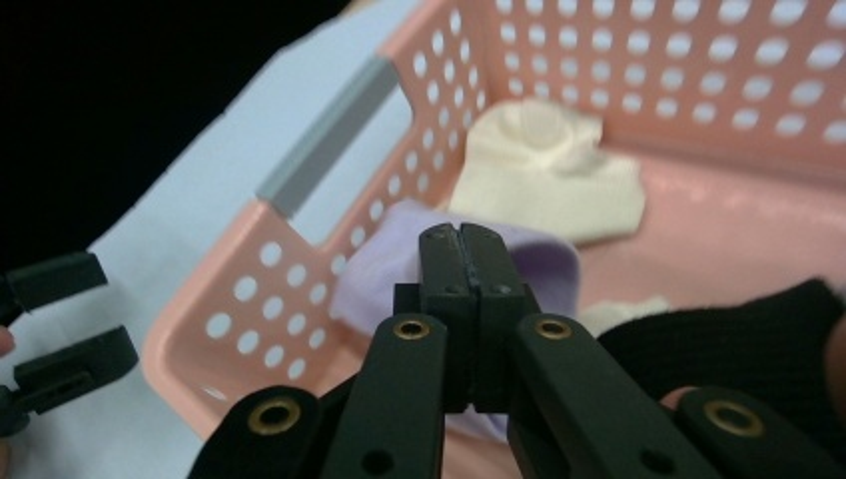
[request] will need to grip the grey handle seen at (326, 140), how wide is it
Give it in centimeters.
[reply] 1.5cm
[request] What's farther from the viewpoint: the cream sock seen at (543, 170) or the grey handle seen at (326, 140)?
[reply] the cream sock
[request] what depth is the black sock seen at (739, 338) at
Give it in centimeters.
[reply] 11.2cm
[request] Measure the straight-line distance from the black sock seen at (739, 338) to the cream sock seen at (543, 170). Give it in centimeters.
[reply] 11.6cm
